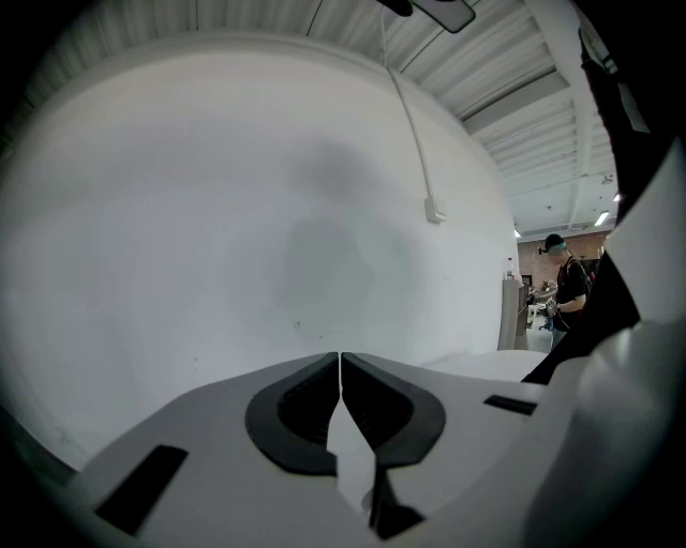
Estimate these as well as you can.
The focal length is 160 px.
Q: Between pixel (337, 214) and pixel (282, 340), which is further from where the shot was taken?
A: pixel (337, 214)
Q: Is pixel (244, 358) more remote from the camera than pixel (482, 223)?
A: nope
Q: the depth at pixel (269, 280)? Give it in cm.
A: around 31.5 cm
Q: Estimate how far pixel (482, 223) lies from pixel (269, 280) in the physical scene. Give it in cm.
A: around 115.0 cm
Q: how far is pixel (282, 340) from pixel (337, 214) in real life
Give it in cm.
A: around 31.8 cm
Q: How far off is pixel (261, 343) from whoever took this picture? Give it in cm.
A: around 30.0 cm
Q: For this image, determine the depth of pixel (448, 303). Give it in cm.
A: around 56.3 cm
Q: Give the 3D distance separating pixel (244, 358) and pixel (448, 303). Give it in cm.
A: around 68.0 cm
